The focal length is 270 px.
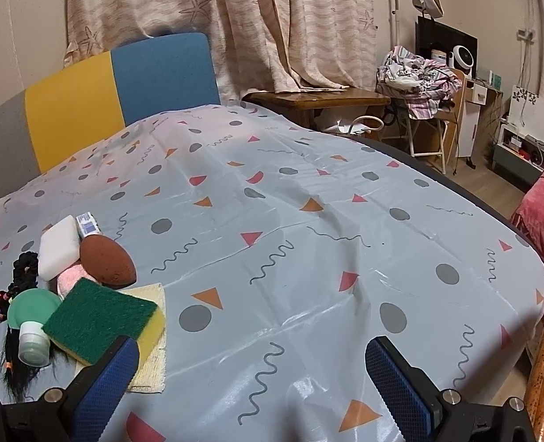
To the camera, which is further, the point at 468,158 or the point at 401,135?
the point at 468,158

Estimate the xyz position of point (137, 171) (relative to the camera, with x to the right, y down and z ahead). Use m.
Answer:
(-0.279, -0.111, 0.517)

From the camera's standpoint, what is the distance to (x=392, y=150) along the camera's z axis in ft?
1.848

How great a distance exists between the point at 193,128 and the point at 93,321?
0.525 metres

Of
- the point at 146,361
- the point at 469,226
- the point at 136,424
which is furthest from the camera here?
the point at 469,226

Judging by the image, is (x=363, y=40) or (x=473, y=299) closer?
(x=473, y=299)

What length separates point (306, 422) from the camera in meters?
0.145

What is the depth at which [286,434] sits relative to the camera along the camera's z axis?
5.45 inches

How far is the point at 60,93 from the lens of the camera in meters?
0.689

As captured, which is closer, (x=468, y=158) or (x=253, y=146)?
(x=253, y=146)

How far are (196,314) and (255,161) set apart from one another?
0.320 metres

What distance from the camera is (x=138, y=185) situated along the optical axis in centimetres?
46.5

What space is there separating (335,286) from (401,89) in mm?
1484

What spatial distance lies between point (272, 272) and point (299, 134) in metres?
0.458

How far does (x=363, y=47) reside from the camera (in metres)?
1.223

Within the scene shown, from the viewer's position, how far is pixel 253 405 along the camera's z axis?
15.7 cm

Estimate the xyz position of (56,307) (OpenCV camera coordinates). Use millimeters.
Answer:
(-226, 83, 208)

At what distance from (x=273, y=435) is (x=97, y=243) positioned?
0.248m

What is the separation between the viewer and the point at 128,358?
88mm

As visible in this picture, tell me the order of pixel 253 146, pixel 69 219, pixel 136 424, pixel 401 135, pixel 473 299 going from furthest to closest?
1. pixel 401 135
2. pixel 253 146
3. pixel 69 219
4. pixel 473 299
5. pixel 136 424

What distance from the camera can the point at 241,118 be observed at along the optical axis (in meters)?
0.665

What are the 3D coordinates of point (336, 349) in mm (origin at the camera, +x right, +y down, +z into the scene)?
(52, 99, 193)

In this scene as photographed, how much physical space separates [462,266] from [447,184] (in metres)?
0.244
